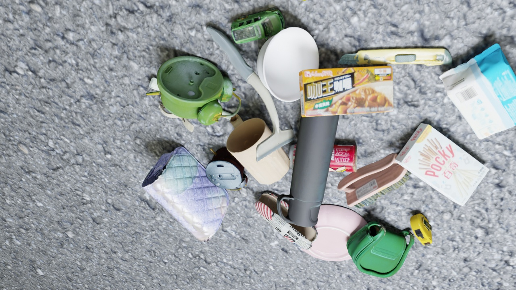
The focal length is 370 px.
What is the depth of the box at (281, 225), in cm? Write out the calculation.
Edges: (259, 198), (311, 242)
Physical size across the line of sight: about 15.8 cm
Size in pixels = sqrt((311 - 259)^2 + (242 - 198)^2) = 68 px
Distance = focal length * physical size / size in pixels = 370 * 15.8 / 68 = 86.0 cm
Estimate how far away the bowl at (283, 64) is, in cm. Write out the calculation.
Edges: (288, 27), (288, 101)
Physical size across the line of sight: about 12.5 cm
Size in pixels = 101 - 27 = 74 px
Distance = focal length * physical size / size in pixels = 370 * 12.5 / 74 = 62.5 cm
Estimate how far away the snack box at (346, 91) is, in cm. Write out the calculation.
Edges: (300, 93), (392, 88)
Physical size across the line of sight: about 15.1 cm
Size in pixels = sqrt((392 - 300)^2 + (93 - 88)^2) = 92 px
Distance = focal length * physical size / size in pixels = 370 * 15.1 / 92 = 60.7 cm
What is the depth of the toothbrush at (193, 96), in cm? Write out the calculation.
Edges: (146, 95), (236, 95)
Physical size across the line of sight: about 18.0 cm
Size in pixels = 236 - 146 = 90 px
Distance = focal length * physical size / size in pixels = 370 * 18.0 / 90 = 74.0 cm
